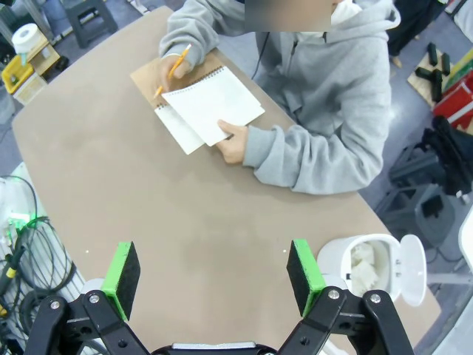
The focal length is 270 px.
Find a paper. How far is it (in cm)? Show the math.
Position in the image: (189, 140)
Endpoints: (170, 133), (185, 122)
Size in pixels = sqrt((185 - 170)^2 + (133 - 122)^2) = 19 px
Physical size ≈ 4.2 cm
Distance from the camera = focal length * physical size / size in pixels = 270 * 4.2 / 19 = 59.7 cm
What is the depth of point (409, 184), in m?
1.412
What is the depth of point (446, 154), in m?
1.088
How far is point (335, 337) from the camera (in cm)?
49.2
